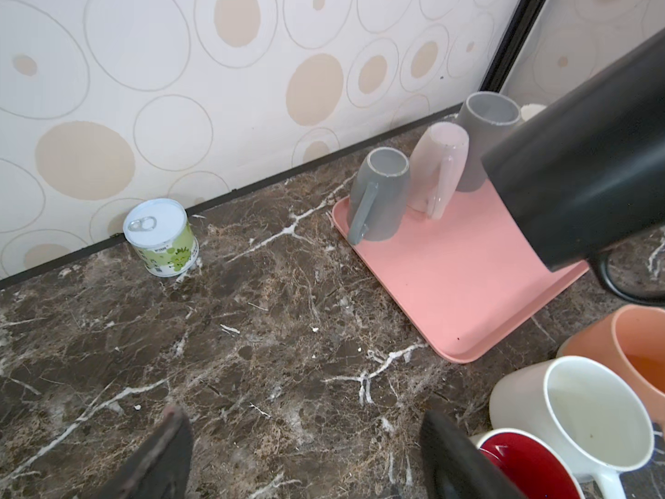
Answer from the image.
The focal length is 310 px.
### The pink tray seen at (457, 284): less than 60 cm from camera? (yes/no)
Yes

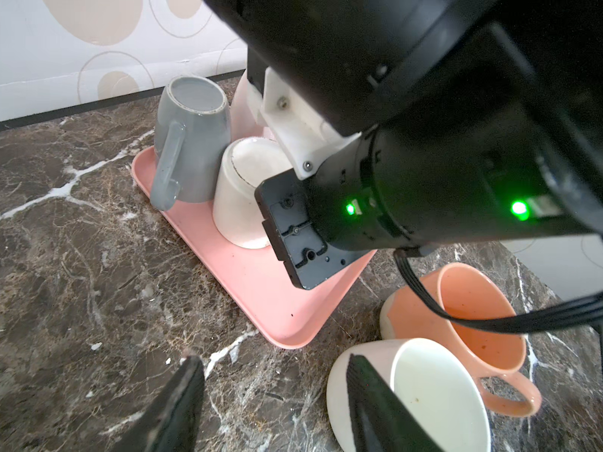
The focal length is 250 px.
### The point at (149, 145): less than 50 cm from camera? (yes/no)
Yes

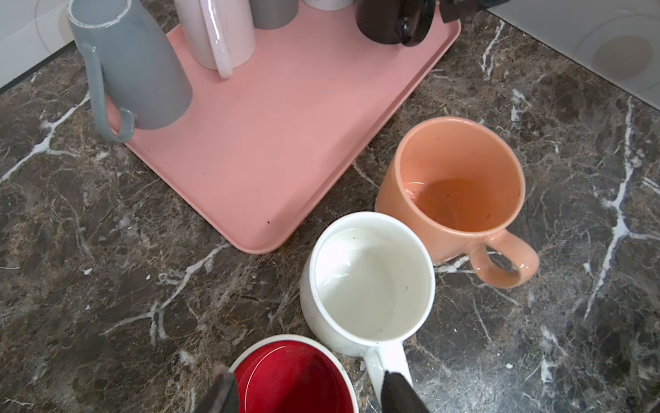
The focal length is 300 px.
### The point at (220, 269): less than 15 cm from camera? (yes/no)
No

